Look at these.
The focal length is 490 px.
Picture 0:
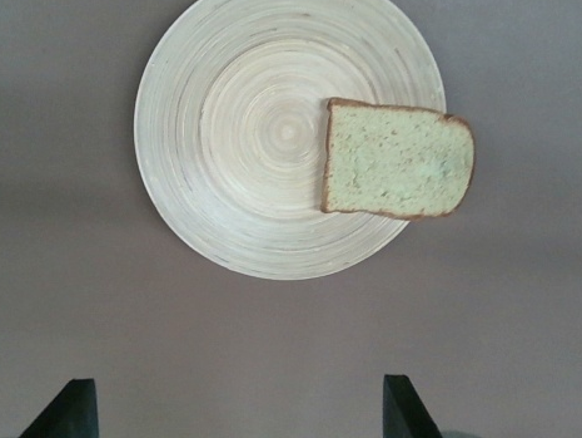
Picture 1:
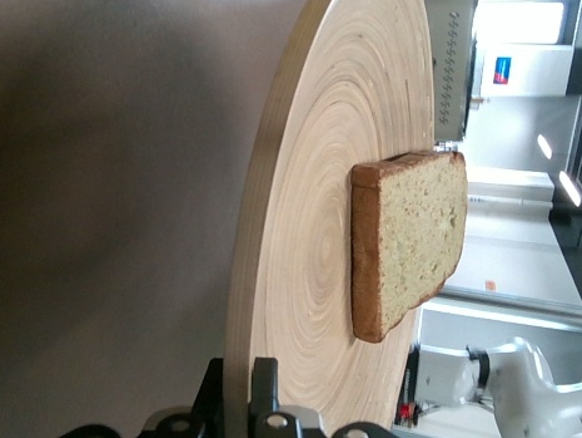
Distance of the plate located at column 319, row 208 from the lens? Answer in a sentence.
I'd say 0.236 metres.

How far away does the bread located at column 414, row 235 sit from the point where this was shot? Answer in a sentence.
That's 0.294 metres.

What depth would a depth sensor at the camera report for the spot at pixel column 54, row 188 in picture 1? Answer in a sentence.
It's 0.194 metres away.

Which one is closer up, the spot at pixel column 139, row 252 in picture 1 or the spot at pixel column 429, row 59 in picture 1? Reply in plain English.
The spot at pixel column 139, row 252 in picture 1, it seems.

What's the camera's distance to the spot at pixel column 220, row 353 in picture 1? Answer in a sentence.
It's about 0.373 metres away.

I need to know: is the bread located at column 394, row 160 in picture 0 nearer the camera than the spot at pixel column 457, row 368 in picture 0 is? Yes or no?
Yes.

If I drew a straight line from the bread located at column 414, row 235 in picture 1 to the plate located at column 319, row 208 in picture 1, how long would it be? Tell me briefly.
0.085 metres or so.

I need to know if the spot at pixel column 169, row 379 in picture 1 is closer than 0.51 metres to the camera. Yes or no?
Yes.

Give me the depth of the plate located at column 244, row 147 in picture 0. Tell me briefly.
0.497 metres or so.

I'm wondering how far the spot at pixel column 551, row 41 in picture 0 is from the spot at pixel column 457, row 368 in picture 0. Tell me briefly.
Roughly 0.404 metres.

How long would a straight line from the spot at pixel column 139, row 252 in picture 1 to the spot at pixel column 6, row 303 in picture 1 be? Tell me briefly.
About 0.084 metres apart.

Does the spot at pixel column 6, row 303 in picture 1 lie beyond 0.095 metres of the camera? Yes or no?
Yes.

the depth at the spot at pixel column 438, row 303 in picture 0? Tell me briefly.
Estimated at 0.601 metres.

